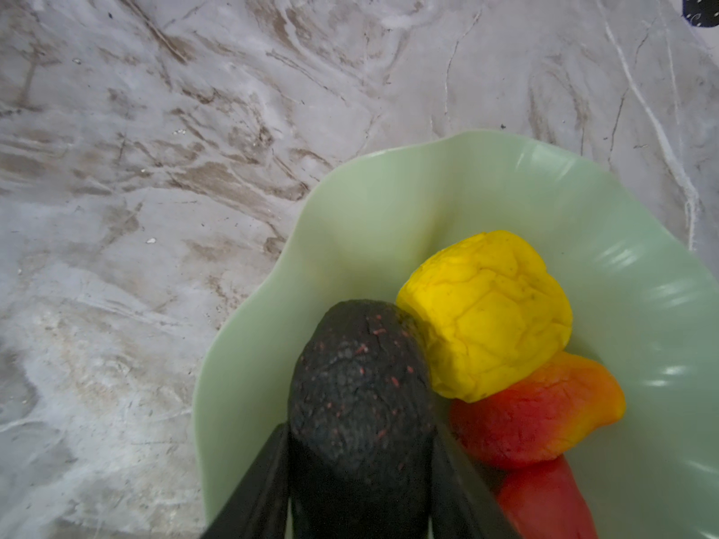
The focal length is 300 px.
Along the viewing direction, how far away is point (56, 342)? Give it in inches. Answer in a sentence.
Relative to the camera, point (56, 342) sits at a depth of 5.6 inches.

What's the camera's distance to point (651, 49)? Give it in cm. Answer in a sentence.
The z-distance from the camera to point (651, 49) is 24.4 centimetres.

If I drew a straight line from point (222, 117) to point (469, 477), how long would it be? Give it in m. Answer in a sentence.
The estimated distance from point (469, 477) to point (222, 117) is 0.192 metres.

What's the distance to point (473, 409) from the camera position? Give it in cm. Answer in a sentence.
The range from the camera to point (473, 409) is 13.4 centimetres.

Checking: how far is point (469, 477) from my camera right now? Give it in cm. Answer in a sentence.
The range from the camera to point (469, 477) is 7.1 centimetres.

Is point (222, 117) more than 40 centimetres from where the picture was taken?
No

